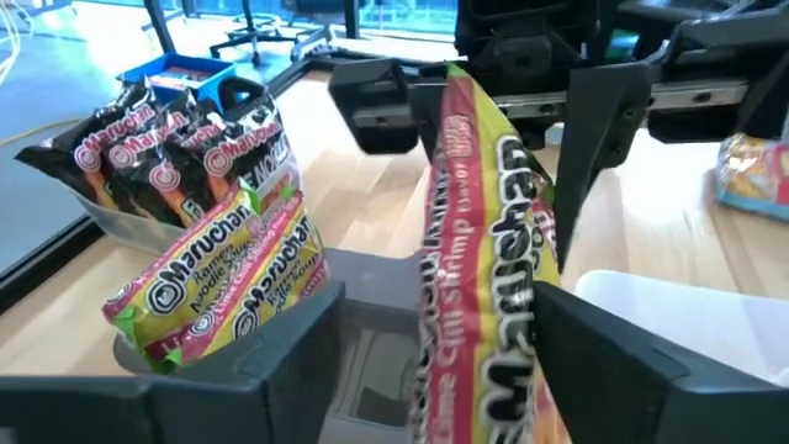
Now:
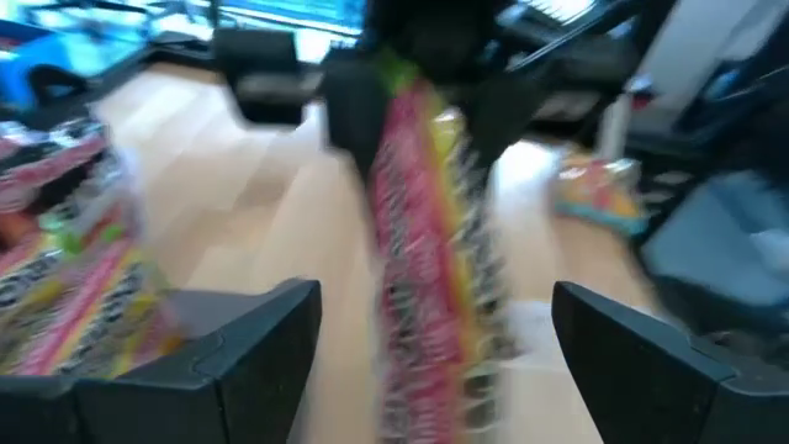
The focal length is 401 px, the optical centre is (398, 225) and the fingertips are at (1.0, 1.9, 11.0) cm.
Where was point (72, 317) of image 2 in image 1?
[262, 252]
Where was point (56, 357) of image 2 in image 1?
[252, 280]
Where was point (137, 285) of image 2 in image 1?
[306, 235]
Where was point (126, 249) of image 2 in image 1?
[297, 206]
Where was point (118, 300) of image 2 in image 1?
[294, 244]
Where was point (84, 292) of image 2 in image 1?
[270, 234]
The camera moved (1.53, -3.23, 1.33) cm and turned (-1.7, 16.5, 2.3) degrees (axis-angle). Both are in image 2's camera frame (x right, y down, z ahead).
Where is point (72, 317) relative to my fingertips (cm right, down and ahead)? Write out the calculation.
Match in image 1: (262, 252)
Lens distortion: small
With the camera's turn undone = (262, 252) rotated by (1.7, -16.5, -2.3) degrees = (116, 252)
Shift in y = 252 - 317 = -65 px
Pixels from centre = 252 - 225 = 27 px
Depth = (focal length * move down - pixels from centre * move ahead) / shift = (401 * (-3.23) - 27 * 1.33) / (-65) = (-1295.23 - 35.91) / (-65) = -1331.14 / (-65) = 20.5 cm
Right of the camera ~ -16.9 cm
Down from the camera ~ 4.8 cm
From the fingertips = (right, down, depth) - fingertips = (-16.9, 4.8, 20.5) - (1.0, 1.9, 11.0) = (-17.9, 2.9, 9.5) cm
Would the fingertips close on that exact spot? no
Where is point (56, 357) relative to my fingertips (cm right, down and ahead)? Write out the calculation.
Match in image 1: (252, 280)
Lens distortion: small
With the camera's turn undone = (252, 280) rotated by (1.7, -16.5, -2.3) degrees = (105, 285)
Shift in y = 285 - 357 = -72 px
Pixels from centre = 285 - 225 = 60 px
Depth = (focal length * move down - pixels from centre * move ahead) / shift = (401 * (-3.23) - 60 * 1.33) / (-72) = (-1295.23 - 79.8) / (-72) = -1375.03 / (-72) = 19.1 cm
Right of the camera ~ -16.5 cm
Down from the camera ~ 6.4 cm
From the fingertips = (right, down, depth) - fingertips = (-16.5, 6.4, 19.1) - (1.0, 1.9, 11.0) = (-17.5, 4.5, 8.1) cm
Would the fingertips close on that exact spot? no
